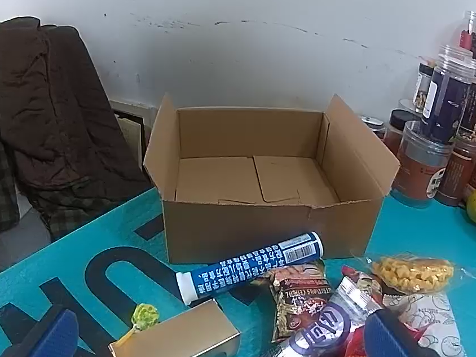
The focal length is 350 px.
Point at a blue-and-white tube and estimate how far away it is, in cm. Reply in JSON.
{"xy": [219, 277], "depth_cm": 31.6}
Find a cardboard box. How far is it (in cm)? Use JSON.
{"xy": [241, 180], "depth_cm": 49.6}
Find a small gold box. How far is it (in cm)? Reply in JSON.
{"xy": [197, 338], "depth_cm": 26.0}
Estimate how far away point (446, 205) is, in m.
0.47
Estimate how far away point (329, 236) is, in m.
0.35
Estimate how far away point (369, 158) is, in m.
0.38
